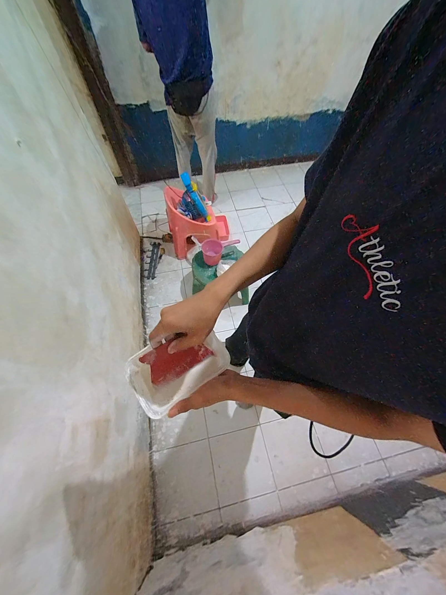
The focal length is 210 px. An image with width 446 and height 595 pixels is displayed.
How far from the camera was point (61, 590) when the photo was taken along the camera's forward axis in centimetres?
44.7

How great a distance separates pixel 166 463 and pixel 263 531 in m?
0.537

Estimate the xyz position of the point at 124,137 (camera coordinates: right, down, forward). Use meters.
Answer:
(-1.013, -1.649, 2.248)

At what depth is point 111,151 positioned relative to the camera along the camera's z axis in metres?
2.202

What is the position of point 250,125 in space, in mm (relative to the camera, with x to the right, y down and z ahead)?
(253, -1590, 2006)

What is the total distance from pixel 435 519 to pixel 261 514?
0.671 meters

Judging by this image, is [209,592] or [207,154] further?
[207,154]

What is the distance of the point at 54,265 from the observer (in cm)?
66.2

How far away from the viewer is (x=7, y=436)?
40.8 centimetres

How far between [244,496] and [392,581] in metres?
0.659

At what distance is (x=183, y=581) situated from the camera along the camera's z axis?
712 mm

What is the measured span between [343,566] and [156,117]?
123.62 inches

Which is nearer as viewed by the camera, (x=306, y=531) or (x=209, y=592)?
(x=209, y=592)

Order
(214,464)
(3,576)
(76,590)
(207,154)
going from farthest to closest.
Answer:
(207,154)
(214,464)
(76,590)
(3,576)

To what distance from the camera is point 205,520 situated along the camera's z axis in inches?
38.41

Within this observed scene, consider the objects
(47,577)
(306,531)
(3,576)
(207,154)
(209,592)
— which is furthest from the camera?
(207,154)

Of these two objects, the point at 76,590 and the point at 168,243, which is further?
the point at 168,243

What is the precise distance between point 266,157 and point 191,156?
932mm

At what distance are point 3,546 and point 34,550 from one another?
0.083 metres

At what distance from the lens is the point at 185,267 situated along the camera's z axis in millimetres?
1789

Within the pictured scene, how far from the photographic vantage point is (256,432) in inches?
47.26

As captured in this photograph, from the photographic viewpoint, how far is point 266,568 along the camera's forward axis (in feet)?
2.198

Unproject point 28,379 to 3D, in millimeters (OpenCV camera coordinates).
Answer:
(-441, 186, 483)
